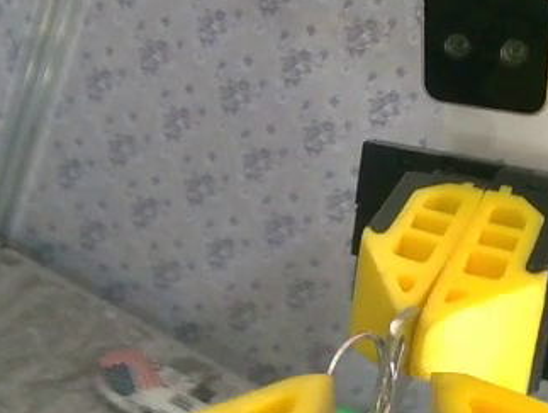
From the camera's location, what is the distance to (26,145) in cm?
92.6

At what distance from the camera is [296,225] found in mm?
837

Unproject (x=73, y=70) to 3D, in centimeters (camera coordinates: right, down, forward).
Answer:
(-25.5, -17.6, 89.1)

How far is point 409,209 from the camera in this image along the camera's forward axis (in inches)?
7.42

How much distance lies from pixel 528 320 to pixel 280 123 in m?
0.669

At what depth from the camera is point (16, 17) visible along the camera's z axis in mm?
827

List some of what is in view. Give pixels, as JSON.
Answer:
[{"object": "keyring", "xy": [375, 359]}]

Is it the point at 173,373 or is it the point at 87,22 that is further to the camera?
the point at 87,22

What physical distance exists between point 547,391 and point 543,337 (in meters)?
0.680

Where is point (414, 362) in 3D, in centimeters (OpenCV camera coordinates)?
(3.3, 3.6, 15.3)

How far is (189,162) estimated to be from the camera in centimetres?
86.7

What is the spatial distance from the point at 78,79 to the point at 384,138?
0.406 metres

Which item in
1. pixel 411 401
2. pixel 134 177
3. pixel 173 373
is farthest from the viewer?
pixel 134 177

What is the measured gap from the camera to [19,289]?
2.740 ft

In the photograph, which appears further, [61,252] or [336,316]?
[61,252]

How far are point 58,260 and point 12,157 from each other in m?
0.154

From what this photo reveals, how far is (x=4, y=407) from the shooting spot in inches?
26.38

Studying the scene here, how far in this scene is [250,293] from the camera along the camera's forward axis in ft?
2.892
